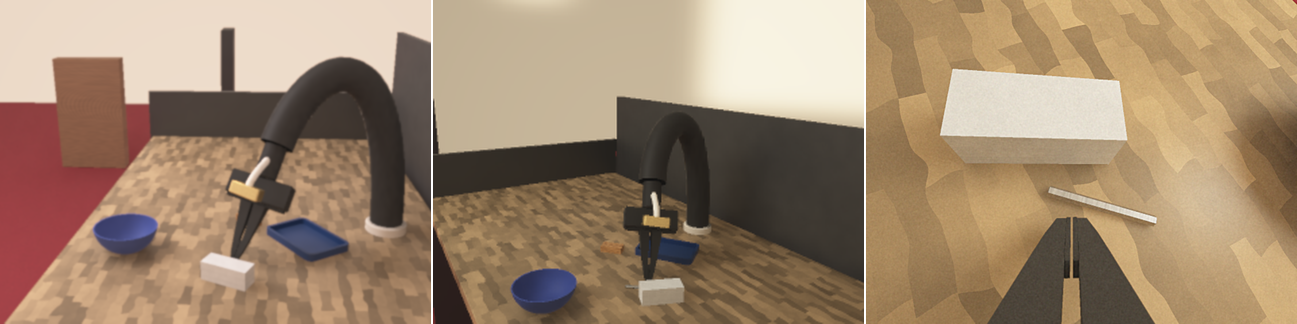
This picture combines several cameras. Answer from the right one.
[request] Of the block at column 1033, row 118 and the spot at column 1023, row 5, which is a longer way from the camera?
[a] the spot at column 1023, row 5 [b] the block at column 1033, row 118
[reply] a
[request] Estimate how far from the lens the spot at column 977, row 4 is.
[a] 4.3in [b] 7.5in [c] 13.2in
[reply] b
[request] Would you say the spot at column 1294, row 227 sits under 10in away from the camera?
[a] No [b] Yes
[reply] b
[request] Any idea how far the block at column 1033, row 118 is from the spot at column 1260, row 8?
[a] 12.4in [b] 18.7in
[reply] a
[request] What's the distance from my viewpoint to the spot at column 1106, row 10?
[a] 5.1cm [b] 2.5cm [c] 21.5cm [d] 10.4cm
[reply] c
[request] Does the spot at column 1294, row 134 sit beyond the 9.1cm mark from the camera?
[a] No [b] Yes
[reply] b
